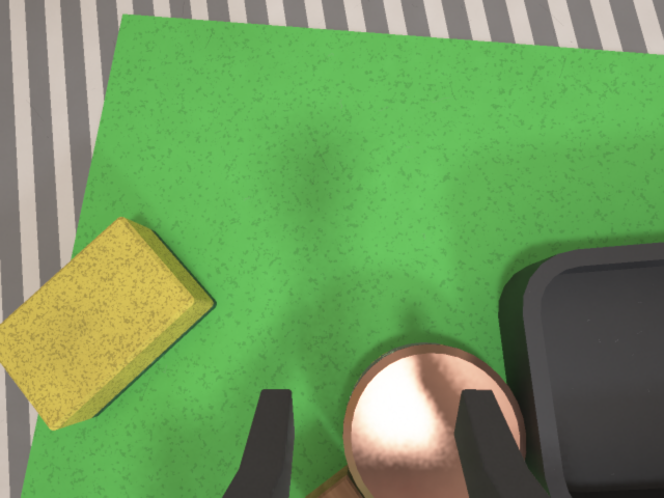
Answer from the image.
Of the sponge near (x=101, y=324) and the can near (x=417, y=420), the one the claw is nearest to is the can.
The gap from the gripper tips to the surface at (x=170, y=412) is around 175 mm.
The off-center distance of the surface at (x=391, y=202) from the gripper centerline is 20 mm right.
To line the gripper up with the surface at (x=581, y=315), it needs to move 119 mm right.
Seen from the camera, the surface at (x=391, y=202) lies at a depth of 281 mm.
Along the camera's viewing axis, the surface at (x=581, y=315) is 261 mm out.
